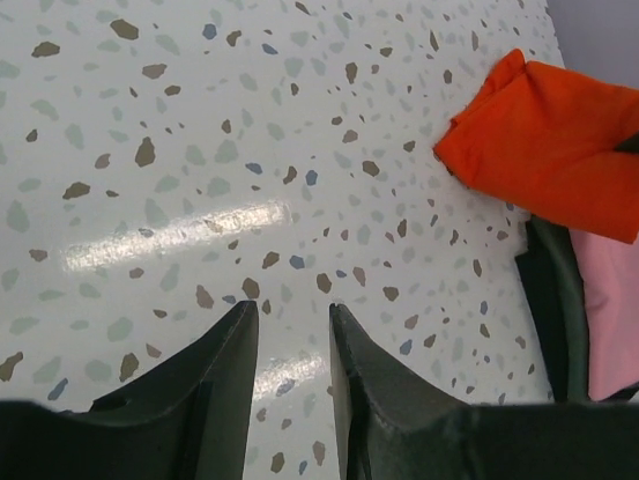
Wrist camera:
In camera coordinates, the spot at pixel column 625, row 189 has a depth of 41.3cm.
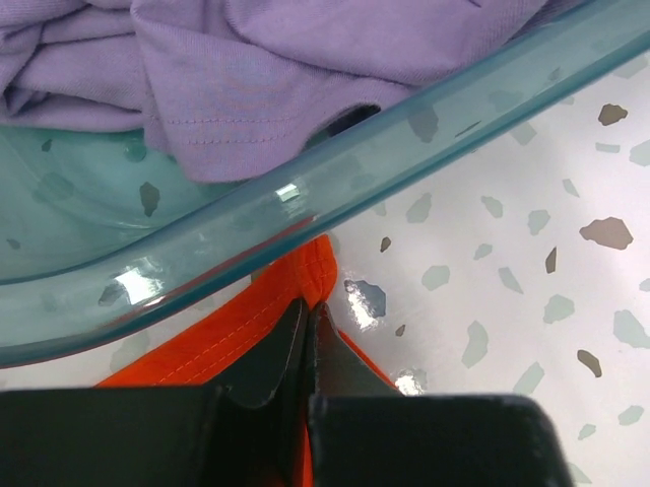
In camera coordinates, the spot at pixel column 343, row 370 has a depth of 8.5cm.
